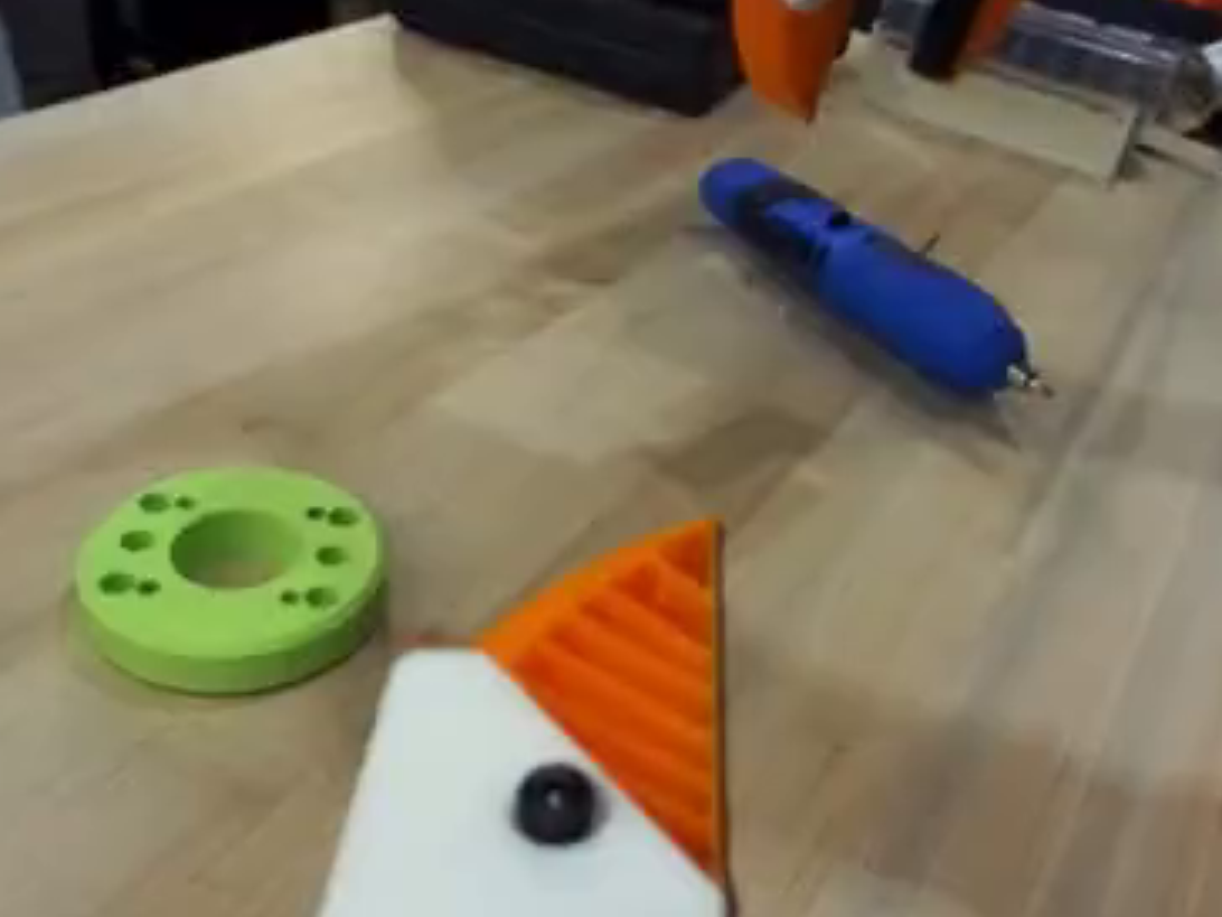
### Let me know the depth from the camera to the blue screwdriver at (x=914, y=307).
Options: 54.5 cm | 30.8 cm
54.5 cm

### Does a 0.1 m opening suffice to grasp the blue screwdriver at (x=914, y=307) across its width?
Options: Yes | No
Yes

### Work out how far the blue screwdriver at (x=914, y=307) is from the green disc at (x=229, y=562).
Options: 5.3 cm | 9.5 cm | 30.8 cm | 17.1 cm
30.8 cm

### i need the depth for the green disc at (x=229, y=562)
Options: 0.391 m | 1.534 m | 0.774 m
0.391 m

